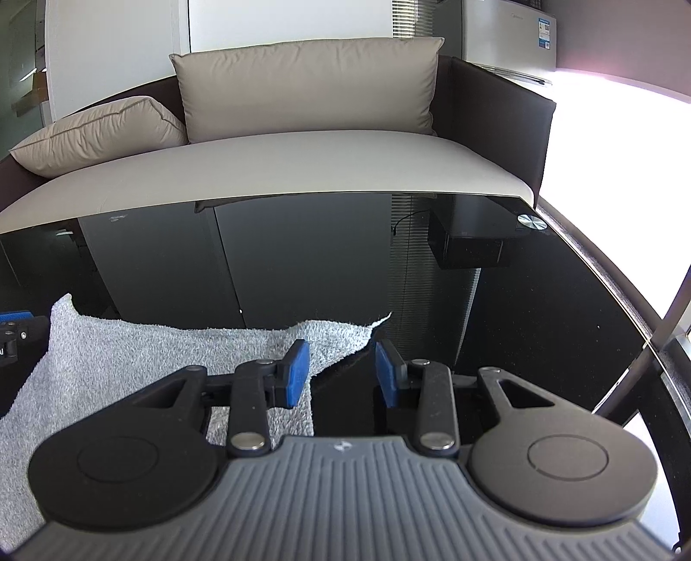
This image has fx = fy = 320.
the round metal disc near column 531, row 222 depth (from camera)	326 millimetres
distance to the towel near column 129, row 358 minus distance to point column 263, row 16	-826 millimetres
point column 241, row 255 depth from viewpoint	287 millimetres
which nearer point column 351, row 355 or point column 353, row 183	point column 351, row 355
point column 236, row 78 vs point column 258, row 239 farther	point column 236, row 78
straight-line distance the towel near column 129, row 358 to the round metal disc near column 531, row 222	410 millimetres
